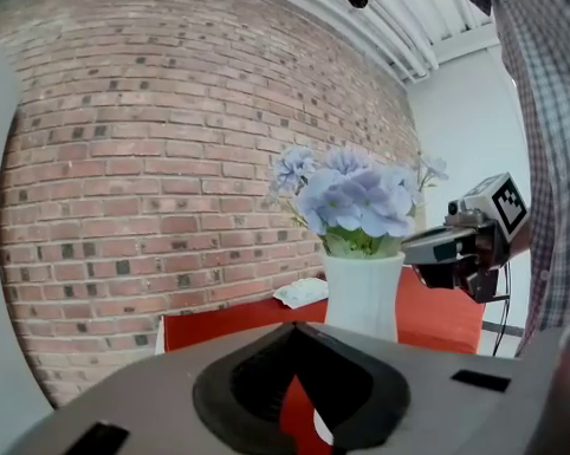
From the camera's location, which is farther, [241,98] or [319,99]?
[319,99]

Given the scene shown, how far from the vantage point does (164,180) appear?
1.549 ft

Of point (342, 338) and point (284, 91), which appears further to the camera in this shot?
point (284, 91)

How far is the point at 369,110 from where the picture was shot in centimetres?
103.7

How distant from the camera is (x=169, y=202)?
1.577ft

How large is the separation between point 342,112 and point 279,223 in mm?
747

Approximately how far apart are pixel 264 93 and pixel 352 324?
821 mm

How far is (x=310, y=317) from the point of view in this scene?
18.61 inches

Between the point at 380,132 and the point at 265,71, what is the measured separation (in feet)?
2.87

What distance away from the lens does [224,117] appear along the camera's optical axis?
22.11 inches

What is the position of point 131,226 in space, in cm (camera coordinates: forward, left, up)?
(42.3, 43.6, 0.8)

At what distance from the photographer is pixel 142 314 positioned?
0.42 metres

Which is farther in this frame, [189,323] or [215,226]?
[215,226]

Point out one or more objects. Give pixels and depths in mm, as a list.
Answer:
- white vase (364, 293): 134 mm

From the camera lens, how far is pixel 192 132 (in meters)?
0.51

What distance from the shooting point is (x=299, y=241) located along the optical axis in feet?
2.36

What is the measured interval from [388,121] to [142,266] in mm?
1722

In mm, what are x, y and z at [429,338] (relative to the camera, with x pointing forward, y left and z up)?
(293, -330, -251)
